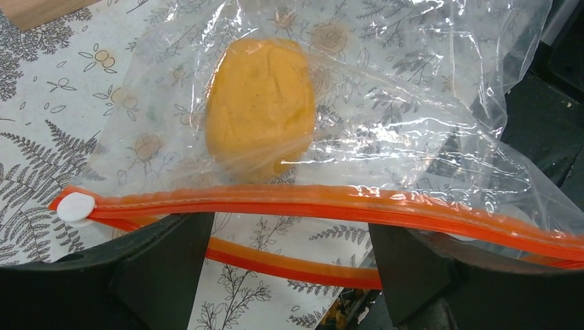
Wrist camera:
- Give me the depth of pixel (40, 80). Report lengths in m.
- 0.205 m
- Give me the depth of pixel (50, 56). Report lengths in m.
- 0.211 m
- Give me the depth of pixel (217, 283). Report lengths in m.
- 0.173 m
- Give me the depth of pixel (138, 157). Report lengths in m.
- 0.193 m
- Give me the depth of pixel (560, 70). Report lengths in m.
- 0.217 m
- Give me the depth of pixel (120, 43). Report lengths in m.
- 0.217 m
